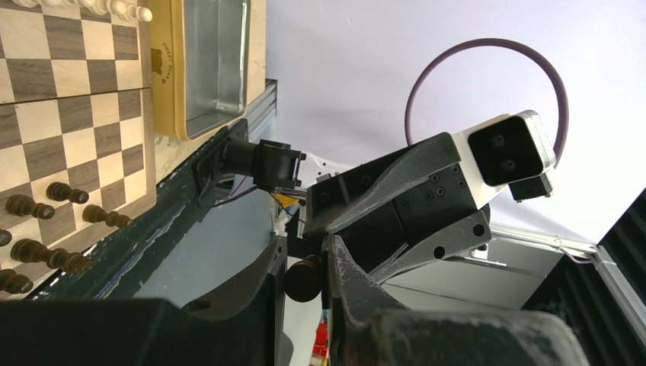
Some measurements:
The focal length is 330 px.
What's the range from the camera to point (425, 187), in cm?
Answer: 22.1
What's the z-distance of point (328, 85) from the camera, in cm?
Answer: 79.4
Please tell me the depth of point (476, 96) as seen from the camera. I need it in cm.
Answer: 73.3
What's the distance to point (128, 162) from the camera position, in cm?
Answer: 34.0
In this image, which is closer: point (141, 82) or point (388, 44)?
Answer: point (141, 82)
